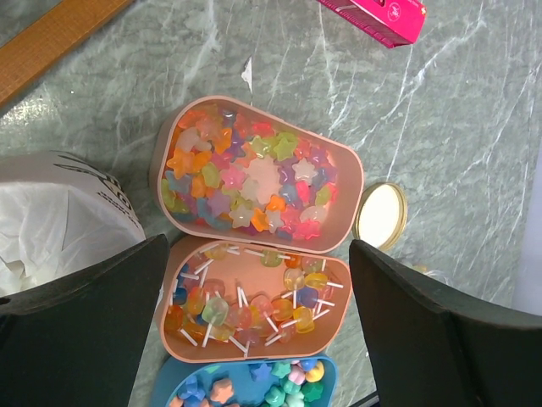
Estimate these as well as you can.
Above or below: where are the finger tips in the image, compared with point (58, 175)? below
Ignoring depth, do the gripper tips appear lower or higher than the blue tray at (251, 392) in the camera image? higher
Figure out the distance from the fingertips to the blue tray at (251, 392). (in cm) 26.5
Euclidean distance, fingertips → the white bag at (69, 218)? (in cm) 7.9
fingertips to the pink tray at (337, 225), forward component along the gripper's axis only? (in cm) 11.6
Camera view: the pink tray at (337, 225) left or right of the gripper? right
